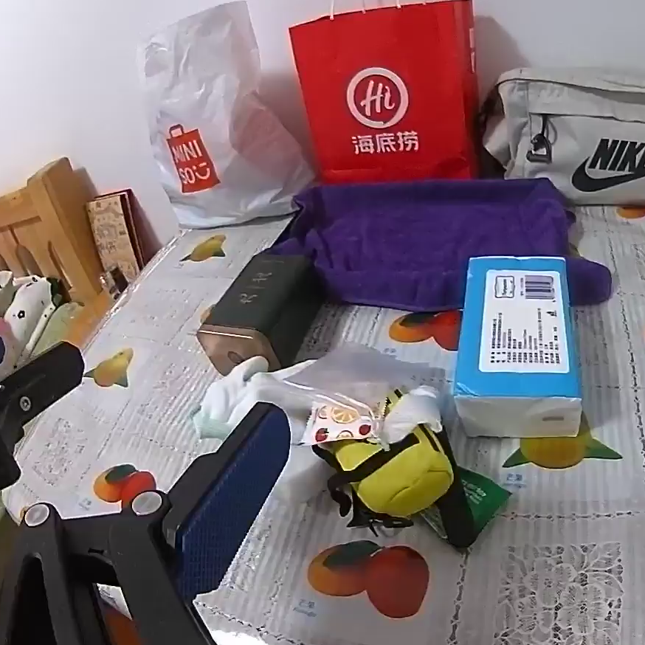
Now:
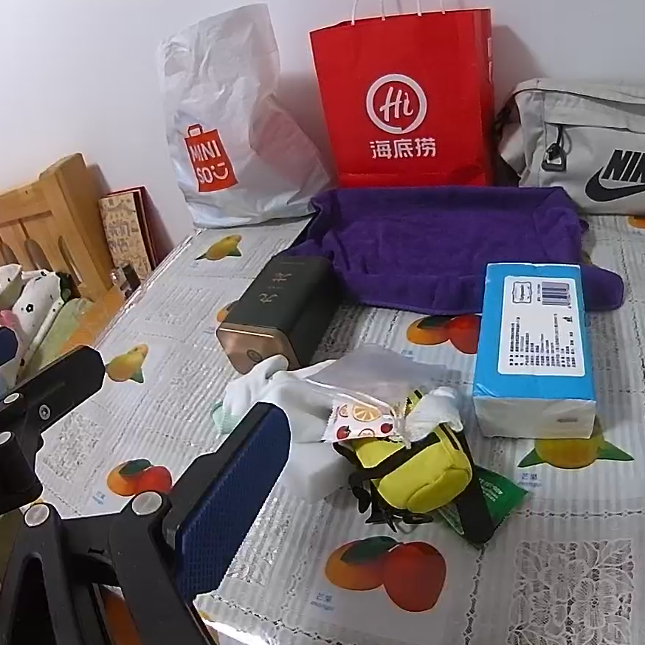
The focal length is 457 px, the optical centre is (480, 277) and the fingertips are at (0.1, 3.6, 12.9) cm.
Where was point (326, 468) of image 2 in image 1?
[306, 471]
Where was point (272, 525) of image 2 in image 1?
[255, 530]
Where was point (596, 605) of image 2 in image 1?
[584, 611]
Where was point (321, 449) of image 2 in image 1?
[301, 451]
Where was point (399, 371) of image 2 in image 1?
[380, 370]
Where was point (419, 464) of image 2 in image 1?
[398, 466]
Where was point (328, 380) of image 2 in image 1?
[307, 381]
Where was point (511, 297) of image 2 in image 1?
[492, 292]
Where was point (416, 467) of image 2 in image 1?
[395, 470]
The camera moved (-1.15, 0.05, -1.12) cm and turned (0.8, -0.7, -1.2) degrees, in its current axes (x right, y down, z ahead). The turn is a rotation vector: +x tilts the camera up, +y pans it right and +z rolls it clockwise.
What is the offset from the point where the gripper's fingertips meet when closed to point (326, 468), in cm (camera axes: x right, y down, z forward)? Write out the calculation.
Match in image 1: (306, 471)
Lens distortion: too large to triangulate
Depth ≈ 28.4 cm
Right of the camera ≈ -10.7 cm
Down from the camera ≈ 13.3 cm
From the fingertips = (right, down, depth) − fingertips = (-10.7, 13.3, 28.4) − (0.1, 3.6, 12.9) = (-10.8, 9.7, 15.5) cm
Between the fingers? no
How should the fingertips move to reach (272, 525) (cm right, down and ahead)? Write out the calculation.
Match in image 1: (255, 530)
Lens distortion: too large to triangulate
Depth ≈ 27.7 cm
Right of the camera ≈ -15.5 cm
Down from the camera ≈ 18.5 cm
From the fingertips = (right, down, depth) − fingertips = (-15.5, 18.5, 27.7) − (0.1, 3.6, 12.9) = (-15.6, 14.9, 14.8) cm
Between the fingers? no
